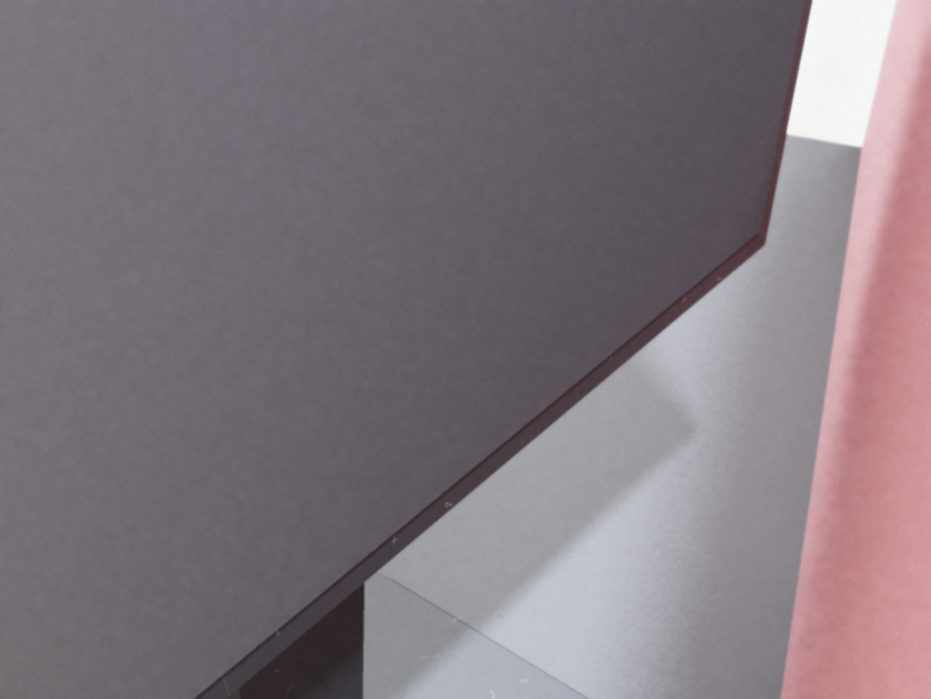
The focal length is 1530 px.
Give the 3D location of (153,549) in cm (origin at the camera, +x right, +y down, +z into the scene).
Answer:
(-7.3, 4.7, 35.9)

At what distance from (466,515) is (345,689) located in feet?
0.562

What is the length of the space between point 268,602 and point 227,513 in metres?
0.044

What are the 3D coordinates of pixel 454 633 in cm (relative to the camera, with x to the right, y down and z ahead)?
(-0.4, 10.9, 58.8)

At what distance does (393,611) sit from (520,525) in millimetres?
81

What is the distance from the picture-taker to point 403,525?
0.457 metres

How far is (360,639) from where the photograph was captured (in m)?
0.487

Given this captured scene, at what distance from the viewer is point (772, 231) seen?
85.3cm

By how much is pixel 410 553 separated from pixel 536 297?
20.1 cm

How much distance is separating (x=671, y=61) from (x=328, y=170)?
0.533 ft

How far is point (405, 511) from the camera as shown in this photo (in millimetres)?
454

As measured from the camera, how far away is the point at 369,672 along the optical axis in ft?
1.871

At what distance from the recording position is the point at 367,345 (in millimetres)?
400

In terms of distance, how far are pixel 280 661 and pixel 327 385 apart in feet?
0.339

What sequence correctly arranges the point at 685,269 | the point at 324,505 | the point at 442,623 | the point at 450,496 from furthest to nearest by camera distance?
the point at 442,623
the point at 685,269
the point at 450,496
the point at 324,505

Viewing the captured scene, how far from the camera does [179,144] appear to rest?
0.310 meters

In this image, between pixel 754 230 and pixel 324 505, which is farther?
pixel 754 230

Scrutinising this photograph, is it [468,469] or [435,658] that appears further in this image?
[435,658]

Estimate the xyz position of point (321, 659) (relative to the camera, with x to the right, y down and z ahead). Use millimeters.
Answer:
(-44, 95, 471)

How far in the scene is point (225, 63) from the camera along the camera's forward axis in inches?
12.26

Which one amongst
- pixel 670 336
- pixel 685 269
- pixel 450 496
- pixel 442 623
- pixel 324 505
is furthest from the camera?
pixel 670 336

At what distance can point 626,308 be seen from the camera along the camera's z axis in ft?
1.728

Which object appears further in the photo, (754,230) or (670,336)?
(670,336)
